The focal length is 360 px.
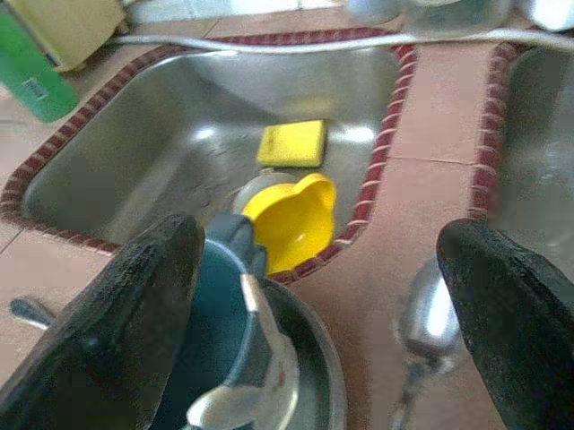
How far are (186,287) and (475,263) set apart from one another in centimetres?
6.7

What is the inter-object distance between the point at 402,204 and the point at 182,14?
0.50 metres

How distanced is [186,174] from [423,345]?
1.577ft

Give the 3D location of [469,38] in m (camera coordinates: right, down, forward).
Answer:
(0.174, -0.164, 0.341)

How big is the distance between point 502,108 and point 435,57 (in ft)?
0.29

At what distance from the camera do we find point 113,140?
50.6 centimetres

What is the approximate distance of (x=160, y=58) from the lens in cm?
53.0

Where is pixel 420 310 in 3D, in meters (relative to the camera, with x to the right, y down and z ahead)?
(0.070, 0.052, 0.190)

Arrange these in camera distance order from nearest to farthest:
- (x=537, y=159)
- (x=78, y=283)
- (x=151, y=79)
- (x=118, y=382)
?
(x=118, y=382) < (x=78, y=283) < (x=537, y=159) < (x=151, y=79)

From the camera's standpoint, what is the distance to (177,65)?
20.91 inches

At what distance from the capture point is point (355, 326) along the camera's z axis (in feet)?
0.69

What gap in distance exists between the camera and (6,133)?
0.49 meters

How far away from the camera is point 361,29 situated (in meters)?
0.41

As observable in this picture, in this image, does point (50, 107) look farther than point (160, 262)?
Yes

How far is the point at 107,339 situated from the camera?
5.7 centimetres

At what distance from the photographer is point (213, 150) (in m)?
0.60

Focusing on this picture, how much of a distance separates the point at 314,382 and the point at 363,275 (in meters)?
0.08

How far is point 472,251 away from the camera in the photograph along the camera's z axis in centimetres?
8.3

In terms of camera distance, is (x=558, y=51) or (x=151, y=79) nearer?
(x=558, y=51)

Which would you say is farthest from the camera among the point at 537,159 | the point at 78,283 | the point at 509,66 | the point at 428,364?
the point at 537,159

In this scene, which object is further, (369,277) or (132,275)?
(369,277)

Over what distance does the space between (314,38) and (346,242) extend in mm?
299

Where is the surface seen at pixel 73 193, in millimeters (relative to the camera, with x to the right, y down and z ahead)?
(-272, -23, 458)
